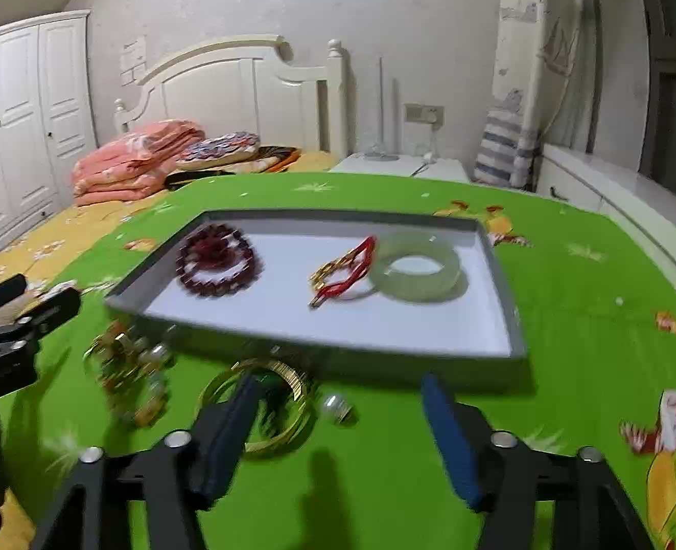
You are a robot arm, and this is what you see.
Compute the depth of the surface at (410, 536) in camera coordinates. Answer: I'd say 9.5 cm.
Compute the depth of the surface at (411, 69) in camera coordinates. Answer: I'd say 112.4 cm.
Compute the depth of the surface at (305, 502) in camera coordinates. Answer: I'd say 11.3 cm.
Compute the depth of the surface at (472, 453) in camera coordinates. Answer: I'd say 6.5 cm.
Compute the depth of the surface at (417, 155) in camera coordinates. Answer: I'd say 133.2 cm.
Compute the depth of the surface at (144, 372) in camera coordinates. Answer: I'd say 17.5 cm.
